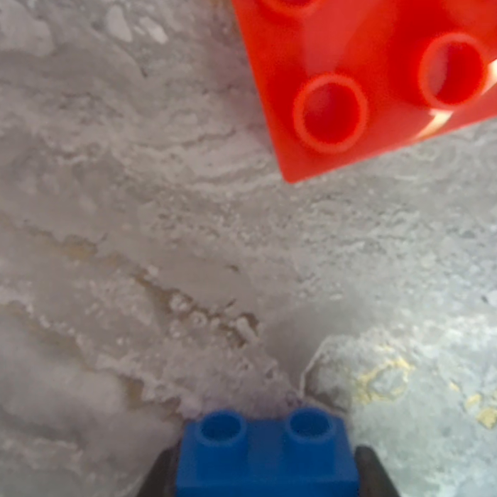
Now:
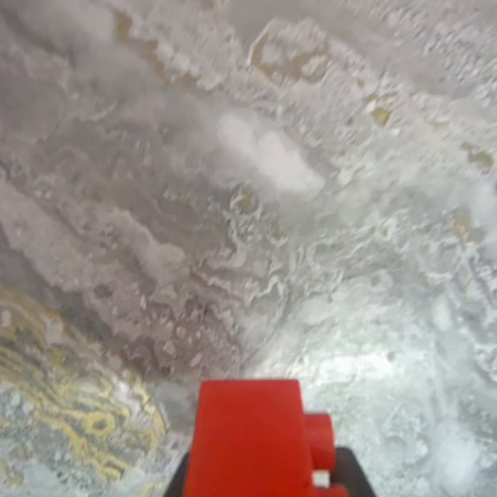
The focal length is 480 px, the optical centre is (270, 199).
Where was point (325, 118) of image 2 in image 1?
[413, 434]
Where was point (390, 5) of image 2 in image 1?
[490, 281]
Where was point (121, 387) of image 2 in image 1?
out of view
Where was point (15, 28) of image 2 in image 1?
[4, 421]
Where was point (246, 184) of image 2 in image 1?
out of view
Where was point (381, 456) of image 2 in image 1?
out of view
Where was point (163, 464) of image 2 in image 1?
out of view
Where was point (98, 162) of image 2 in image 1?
out of view
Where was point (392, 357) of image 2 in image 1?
out of view
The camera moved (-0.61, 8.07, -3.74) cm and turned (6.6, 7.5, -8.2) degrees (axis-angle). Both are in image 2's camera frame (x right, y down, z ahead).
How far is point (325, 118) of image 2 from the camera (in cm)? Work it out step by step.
In image 1: (413, 434)
Lens distortion: small, but non-square pixels can throw off triangulation
Depth by eye ≈ 13.3 cm
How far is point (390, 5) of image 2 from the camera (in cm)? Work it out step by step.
In image 1: (490, 281)
Lens distortion: small, but non-square pixels can throw off triangulation
Depth by eye ≈ 13.2 cm
